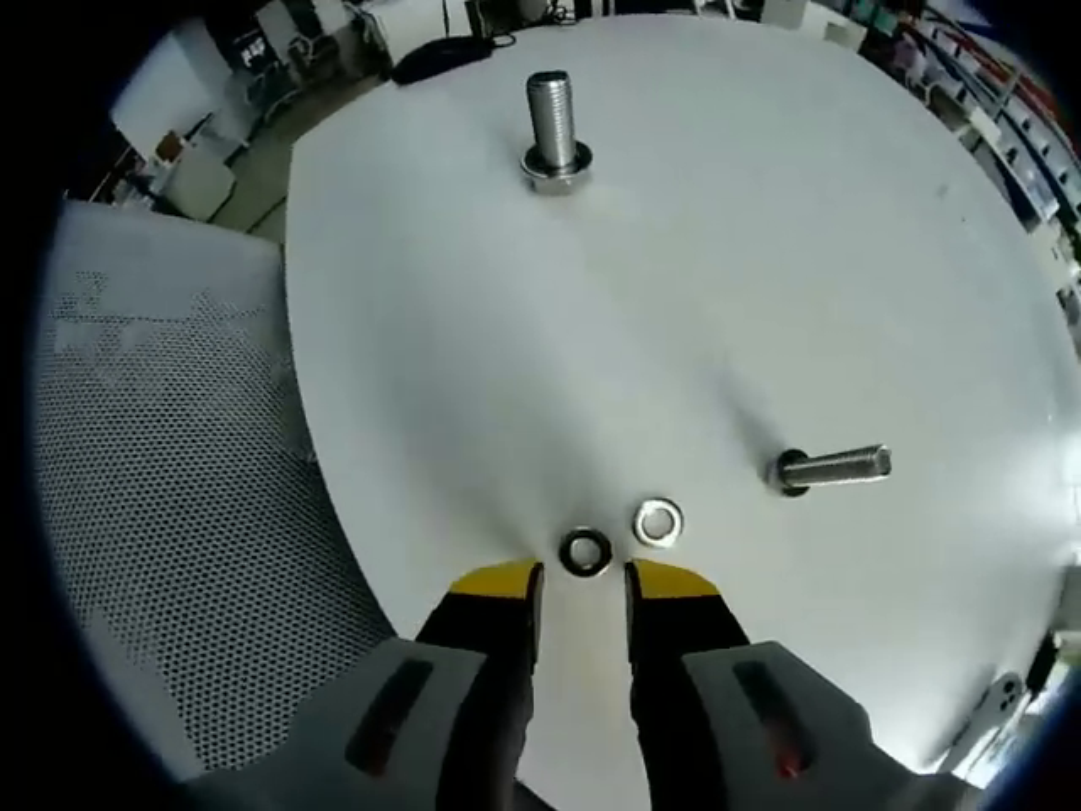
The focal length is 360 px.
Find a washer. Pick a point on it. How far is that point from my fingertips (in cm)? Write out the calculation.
Where the fingertips would meet: pixel (597, 552), depth ≈ 12.8 cm
Washer: pixel (585, 553), depth ≈ 12.3 cm
Forward = object depth - fingertip depth = 12.3 - 12.8 = -0.5 cm
Right of the fingertips ≈ -0.5 cm
Down from the fingertips ≈ -0.2 cm
Distance = √(forward² + right² + down²) = √((-0.5)² + (-0.5)² + (-0.2)²) = 0.7 cm
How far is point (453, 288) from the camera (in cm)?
15.3
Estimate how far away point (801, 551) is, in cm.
11.6
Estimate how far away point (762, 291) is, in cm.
14.2
